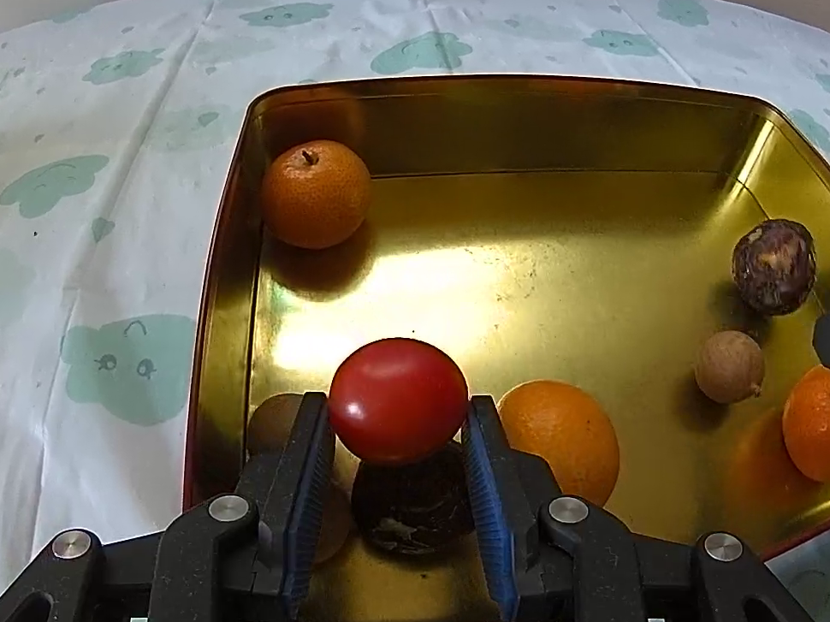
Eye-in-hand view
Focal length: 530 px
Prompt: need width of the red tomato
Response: About 3.0cm.

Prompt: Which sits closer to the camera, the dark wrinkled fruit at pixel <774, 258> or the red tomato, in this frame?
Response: Looks like the red tomato.

